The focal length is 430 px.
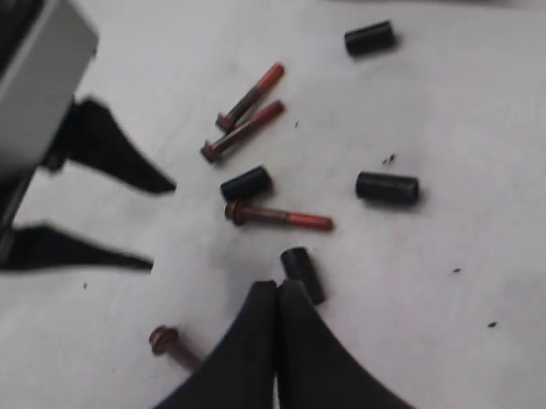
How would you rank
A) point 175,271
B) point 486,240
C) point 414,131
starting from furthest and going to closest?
point 175,271 > point 414,131 > point 486,240

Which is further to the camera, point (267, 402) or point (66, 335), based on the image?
point (66, 335)

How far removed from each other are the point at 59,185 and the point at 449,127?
330mm

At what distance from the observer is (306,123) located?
0.30 metres

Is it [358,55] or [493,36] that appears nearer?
[493,36]

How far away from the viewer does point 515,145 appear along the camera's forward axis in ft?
0.79

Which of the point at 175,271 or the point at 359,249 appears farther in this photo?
the point at 175,271

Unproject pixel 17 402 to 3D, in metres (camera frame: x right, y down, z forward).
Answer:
(-0.183, 0.141, 0.318)

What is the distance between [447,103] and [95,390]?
29.2cm

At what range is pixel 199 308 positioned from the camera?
284 millimetres

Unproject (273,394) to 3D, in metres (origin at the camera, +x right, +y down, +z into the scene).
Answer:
(0.000, 0.029, 0.068)

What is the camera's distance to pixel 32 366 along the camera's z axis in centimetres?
32.5

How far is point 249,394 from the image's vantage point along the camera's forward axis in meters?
0.07

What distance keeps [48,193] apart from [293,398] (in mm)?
393

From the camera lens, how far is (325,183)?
0.920 ft

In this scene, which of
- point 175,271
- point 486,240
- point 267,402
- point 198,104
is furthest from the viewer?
point 198,104

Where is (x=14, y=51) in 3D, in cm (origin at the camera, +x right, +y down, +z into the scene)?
(-8.1, -4.8, 13.6)

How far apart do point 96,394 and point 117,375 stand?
0.02 meters

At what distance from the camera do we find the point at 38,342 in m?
0.33

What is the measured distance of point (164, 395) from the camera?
0.893 ft

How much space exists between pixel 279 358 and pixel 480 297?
163mm

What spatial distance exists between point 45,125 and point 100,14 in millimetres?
398

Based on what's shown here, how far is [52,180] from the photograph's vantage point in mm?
402
